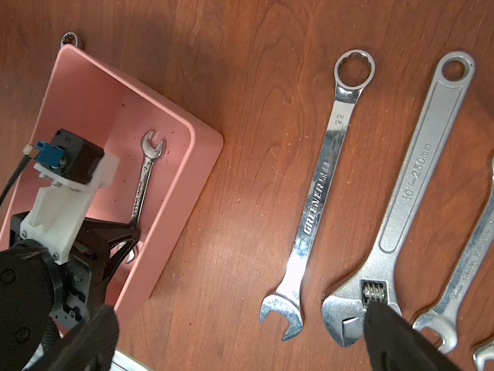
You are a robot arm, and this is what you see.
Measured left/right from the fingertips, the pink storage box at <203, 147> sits 39 millimetres left.
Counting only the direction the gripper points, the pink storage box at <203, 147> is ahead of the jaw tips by 155 millimetres.
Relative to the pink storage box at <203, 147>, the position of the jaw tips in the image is lower.
